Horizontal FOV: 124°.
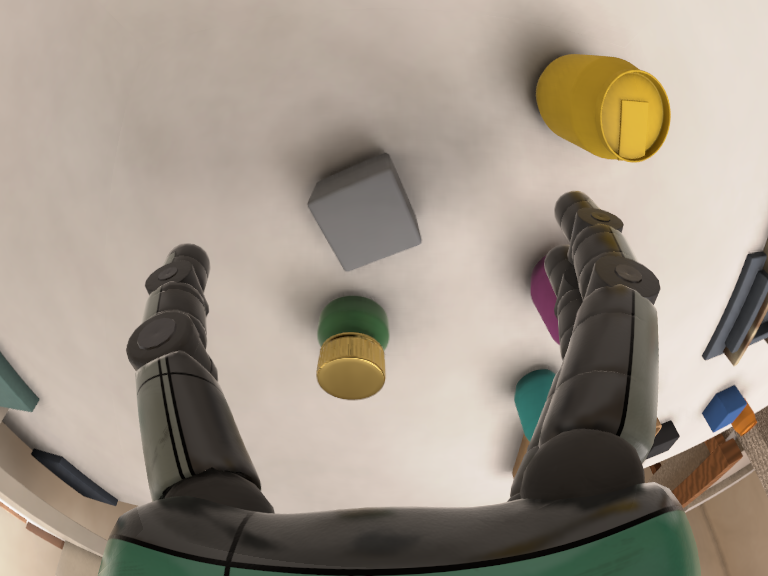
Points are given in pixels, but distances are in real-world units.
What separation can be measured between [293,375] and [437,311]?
0.119 m

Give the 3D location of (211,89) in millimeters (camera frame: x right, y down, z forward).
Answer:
(-84, -97, 141)

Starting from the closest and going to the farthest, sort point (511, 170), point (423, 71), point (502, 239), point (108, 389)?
point (423, 71) → point (511, 170) → point (502, 239) → point (108, 389)

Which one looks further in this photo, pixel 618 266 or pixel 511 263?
pixel 511 263

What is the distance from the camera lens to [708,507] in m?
1.641

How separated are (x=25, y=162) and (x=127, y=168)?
3.99 inches

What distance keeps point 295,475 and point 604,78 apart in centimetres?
43.6

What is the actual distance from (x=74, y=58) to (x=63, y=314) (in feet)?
0.697

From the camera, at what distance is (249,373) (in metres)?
0.256

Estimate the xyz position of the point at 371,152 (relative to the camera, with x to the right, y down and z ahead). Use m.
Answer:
(-0.006, -0.066, 0.165)

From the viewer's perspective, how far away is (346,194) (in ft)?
0.481

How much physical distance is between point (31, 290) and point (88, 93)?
0.650 ft

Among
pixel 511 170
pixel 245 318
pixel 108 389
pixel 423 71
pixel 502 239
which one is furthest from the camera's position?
pixel 108 389

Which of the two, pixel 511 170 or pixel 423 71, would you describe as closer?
pixel 423 71

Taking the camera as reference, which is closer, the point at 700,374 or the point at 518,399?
the point at 518,399

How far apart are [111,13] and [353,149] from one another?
0.159m

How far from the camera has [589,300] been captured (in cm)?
6.8

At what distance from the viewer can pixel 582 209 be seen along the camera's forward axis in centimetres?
10.0

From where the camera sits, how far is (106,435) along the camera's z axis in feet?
1.115

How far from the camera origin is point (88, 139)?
145mm

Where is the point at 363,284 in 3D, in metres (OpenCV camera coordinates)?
(-0.012, -0.002, 0.211)

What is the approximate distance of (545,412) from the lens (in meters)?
0.074

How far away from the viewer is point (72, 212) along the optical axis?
0.170 metres
